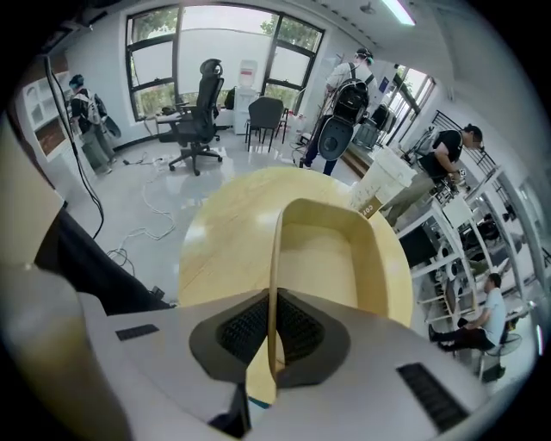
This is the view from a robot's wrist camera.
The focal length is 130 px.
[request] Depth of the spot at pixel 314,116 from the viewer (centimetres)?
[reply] Roughly 218.5 centimetres.
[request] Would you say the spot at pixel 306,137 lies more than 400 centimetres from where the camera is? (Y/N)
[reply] N.
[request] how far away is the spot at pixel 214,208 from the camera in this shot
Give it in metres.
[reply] Its depth is about 0.256 metres.
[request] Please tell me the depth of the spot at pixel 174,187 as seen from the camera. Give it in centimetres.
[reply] Depth: 113.2 centimetres.
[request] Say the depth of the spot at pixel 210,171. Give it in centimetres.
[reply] I'd estimate 137.0 centimetres.
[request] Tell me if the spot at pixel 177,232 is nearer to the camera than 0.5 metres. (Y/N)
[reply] N.
